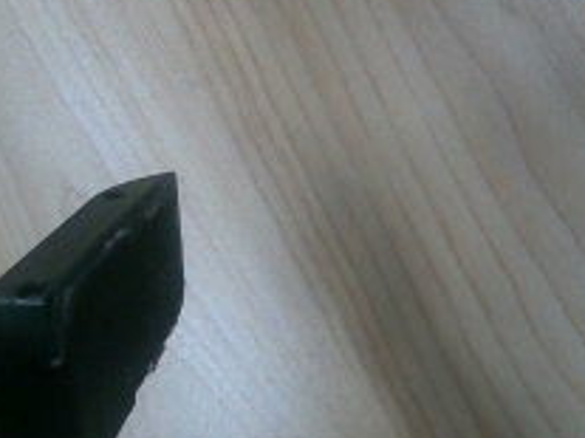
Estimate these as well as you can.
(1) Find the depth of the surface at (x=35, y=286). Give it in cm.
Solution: Roughly 6.9 cm
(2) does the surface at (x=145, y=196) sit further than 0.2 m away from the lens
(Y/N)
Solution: N
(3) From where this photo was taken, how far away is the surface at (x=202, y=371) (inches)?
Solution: Roughly 6.4 in
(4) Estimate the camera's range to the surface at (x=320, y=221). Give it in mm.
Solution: Roughly 160 mm
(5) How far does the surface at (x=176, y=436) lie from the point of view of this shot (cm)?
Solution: Roughly 16.3 cm
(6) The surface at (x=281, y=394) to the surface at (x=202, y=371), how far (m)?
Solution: Roughly 0.021 m
